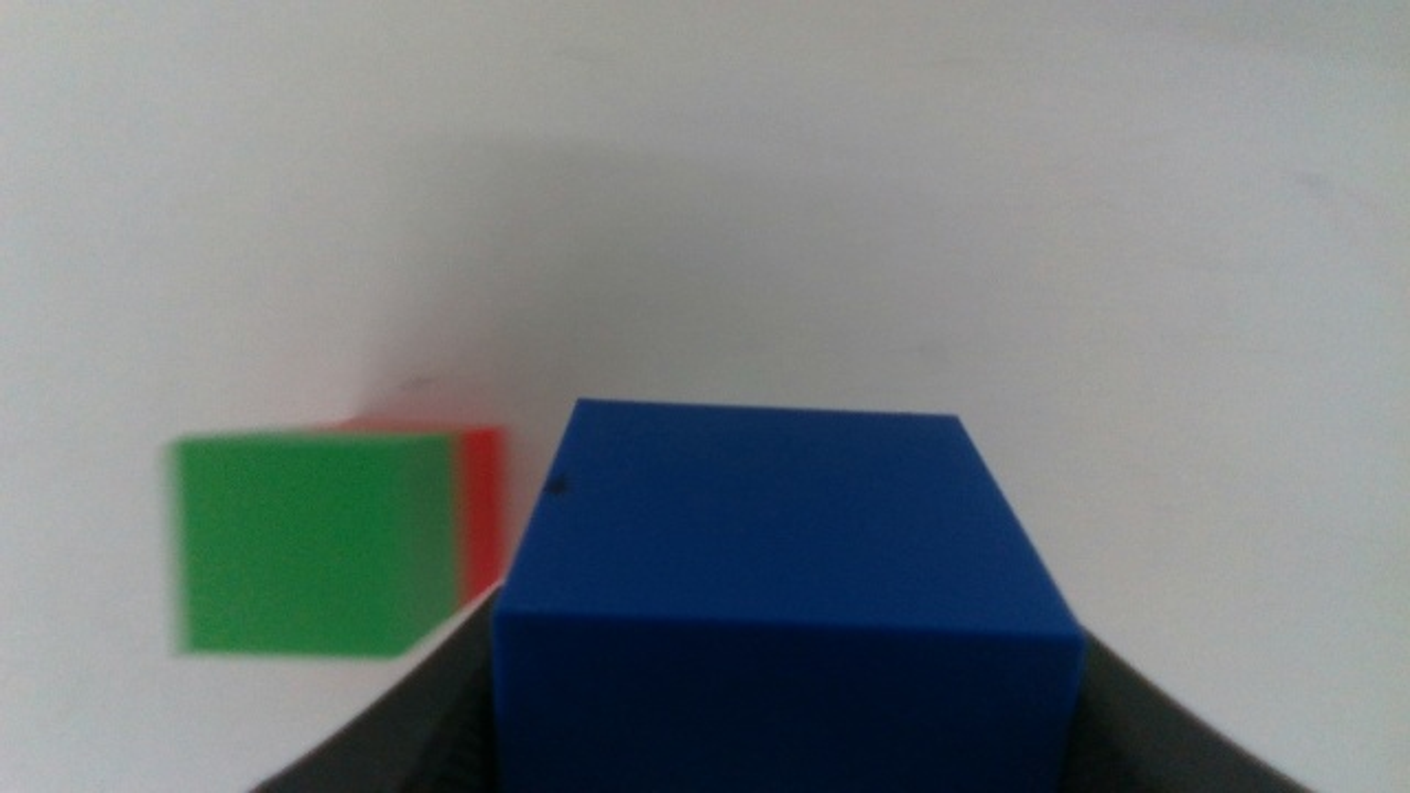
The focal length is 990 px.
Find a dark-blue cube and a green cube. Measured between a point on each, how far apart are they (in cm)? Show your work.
Dark-blue cube: at (785, 626), depth ≈ 8.9 cm
Green cube: at (316, 509), depth ≈ 21.0 cm
Gap across the image ≈ 8.7 cm
Depth gap = 21.0 − 8.9 = 12.1 cm
Distance = √(gap across the image² + depth gap²) = √(8.7² + 12.1²) = 14.9 cm
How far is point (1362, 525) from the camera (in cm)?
31.0
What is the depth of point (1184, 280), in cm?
31.2
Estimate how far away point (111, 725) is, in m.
0.325
